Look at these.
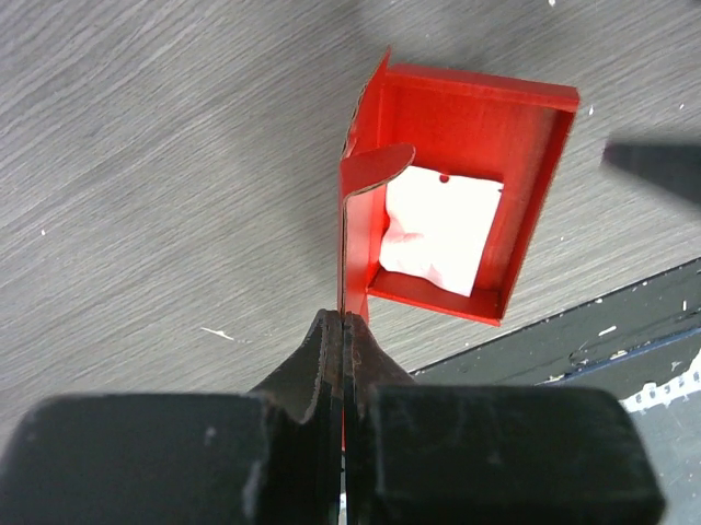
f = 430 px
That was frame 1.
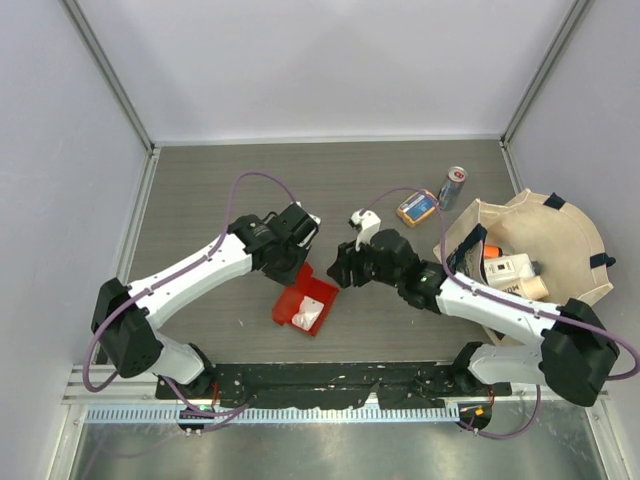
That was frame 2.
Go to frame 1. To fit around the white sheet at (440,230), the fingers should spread fifty-six millimetres.
